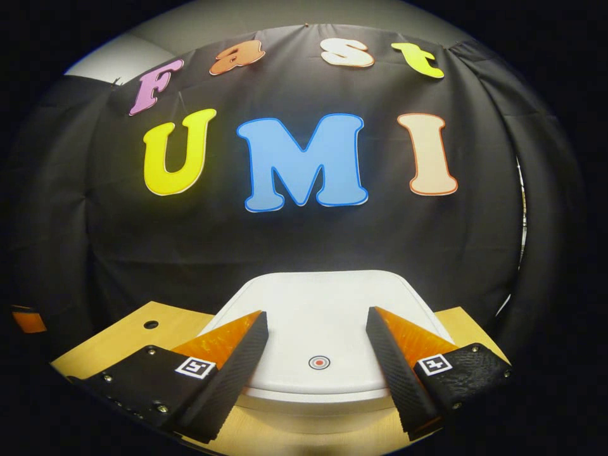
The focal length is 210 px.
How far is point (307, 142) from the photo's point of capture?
487mm

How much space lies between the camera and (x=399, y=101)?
438mm

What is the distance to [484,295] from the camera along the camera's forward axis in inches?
19.36

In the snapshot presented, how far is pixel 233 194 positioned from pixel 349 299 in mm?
443

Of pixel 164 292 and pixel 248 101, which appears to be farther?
pixel 164 292

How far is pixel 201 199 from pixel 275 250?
0.274m

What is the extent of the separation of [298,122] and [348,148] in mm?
157

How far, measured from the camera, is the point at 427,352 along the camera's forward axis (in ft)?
0.243

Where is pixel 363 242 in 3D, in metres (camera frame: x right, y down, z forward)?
(0.159, 0.045, 0.524)

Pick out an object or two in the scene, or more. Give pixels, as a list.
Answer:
- closed lid (323,323)

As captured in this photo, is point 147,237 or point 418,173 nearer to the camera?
point 418,173

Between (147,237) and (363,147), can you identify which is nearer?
(363,147)

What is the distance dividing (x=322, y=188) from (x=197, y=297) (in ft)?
1.851

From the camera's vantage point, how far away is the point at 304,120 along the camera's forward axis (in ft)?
1.565

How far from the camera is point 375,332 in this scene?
0.406 feet

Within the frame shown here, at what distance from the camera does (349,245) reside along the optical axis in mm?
529

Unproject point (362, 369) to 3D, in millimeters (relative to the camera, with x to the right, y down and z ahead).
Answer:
(37, 106, 99)

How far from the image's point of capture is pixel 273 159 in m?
0.500
